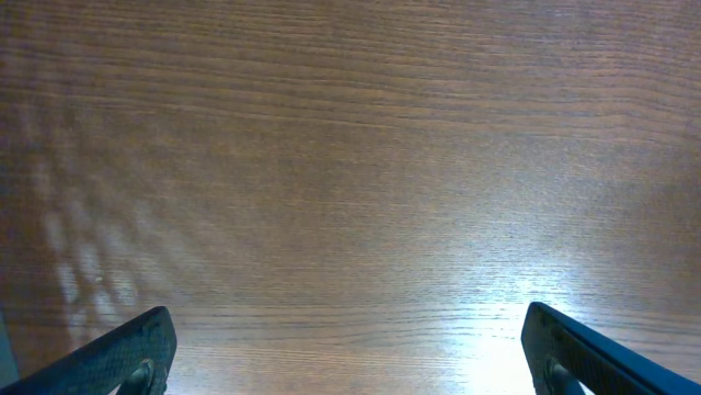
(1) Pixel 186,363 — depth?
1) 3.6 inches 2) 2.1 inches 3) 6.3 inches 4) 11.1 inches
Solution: 4) 11.1 inches
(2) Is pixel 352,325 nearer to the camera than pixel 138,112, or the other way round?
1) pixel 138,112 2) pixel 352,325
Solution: 1) pixel 138,112
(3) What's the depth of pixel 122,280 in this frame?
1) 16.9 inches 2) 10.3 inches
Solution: 2) 10.3 inches
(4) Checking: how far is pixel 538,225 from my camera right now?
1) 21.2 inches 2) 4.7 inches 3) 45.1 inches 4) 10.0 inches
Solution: 4) 10.0 inches
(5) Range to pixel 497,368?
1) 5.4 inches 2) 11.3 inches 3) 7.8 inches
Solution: 2) 11.3 inches
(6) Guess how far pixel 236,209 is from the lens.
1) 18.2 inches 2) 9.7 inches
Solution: 2) 9.7 inches
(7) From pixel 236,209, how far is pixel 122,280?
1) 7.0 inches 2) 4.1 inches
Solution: 2) 4.1 inches
